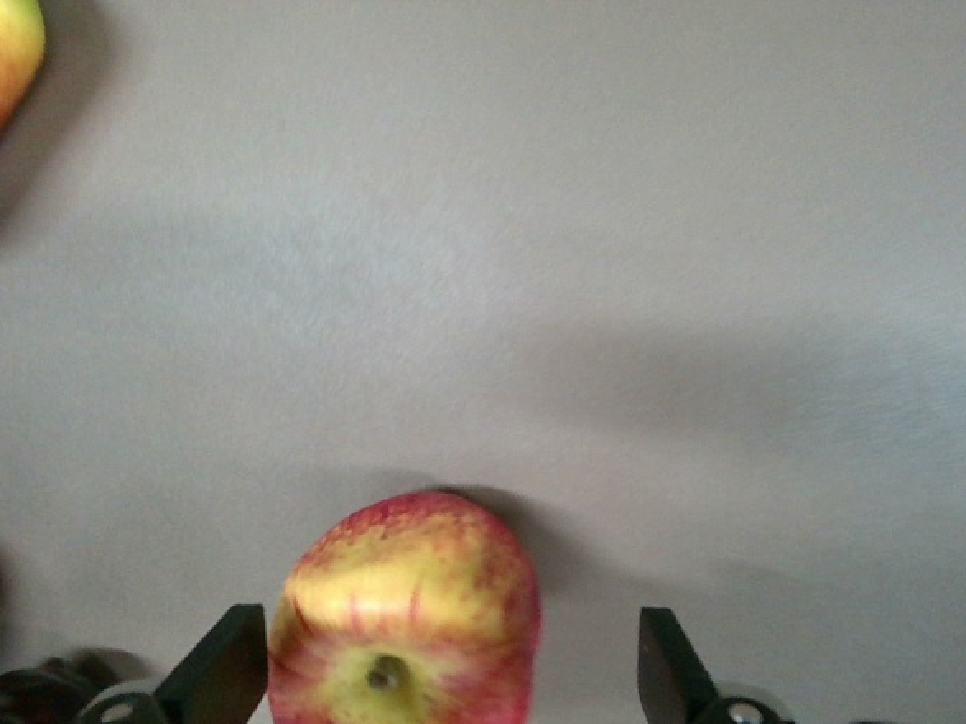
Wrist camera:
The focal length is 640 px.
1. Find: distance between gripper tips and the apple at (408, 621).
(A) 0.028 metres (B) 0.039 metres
A
